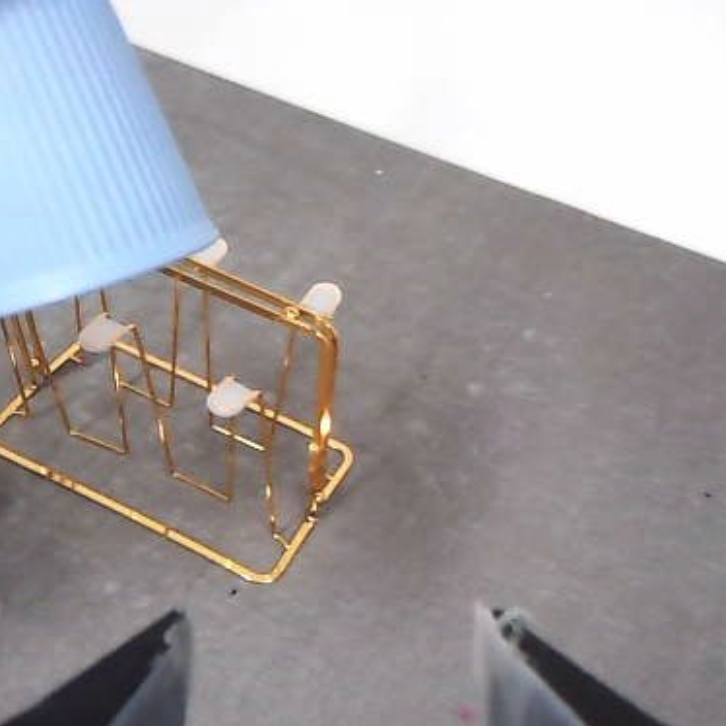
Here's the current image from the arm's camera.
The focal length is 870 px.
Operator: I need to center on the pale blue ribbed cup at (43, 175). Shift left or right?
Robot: left
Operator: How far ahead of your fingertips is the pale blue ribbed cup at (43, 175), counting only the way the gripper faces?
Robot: 0.099 meters
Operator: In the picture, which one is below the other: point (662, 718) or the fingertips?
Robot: point (662, 718)
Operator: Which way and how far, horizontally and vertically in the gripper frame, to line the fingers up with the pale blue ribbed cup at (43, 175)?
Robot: left: 0.071 meters / up: 0.061 meters
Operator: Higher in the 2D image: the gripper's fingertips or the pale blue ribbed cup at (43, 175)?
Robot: the pale blue ribbed cup at (43, 175)
